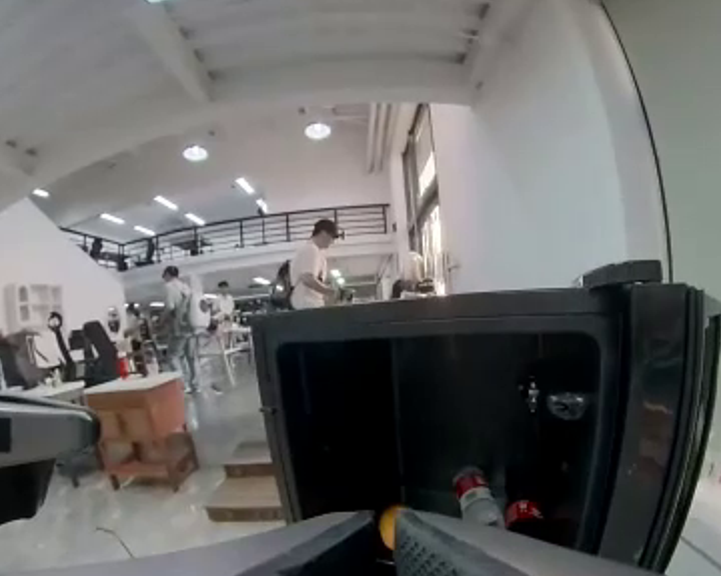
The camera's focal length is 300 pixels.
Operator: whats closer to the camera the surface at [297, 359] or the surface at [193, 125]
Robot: The surface at [297, 359]
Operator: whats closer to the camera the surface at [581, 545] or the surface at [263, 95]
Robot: The surface at [581, 545]
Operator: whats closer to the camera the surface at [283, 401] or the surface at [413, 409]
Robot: The surface at [283, 401]
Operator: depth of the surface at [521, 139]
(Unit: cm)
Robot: 173.7 cm
